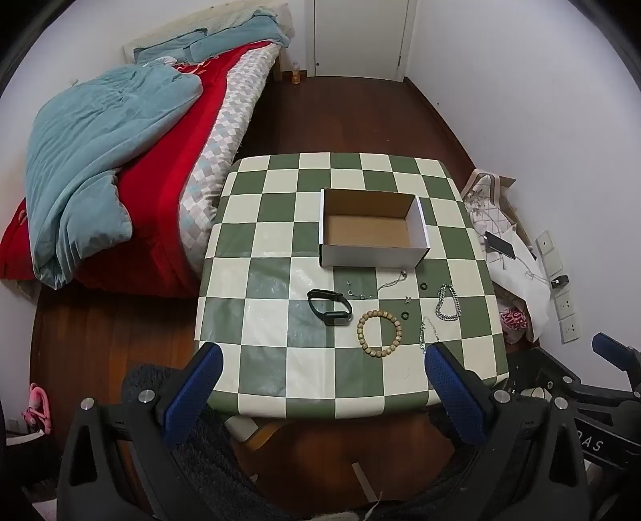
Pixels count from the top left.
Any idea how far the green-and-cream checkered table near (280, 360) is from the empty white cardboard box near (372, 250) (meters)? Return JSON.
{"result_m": 0.23}
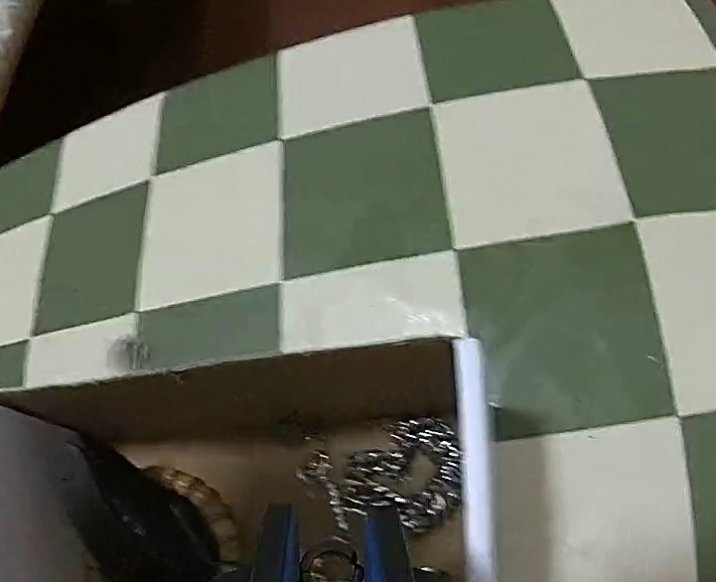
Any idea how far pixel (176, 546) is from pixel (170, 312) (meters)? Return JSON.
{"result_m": 0.11}
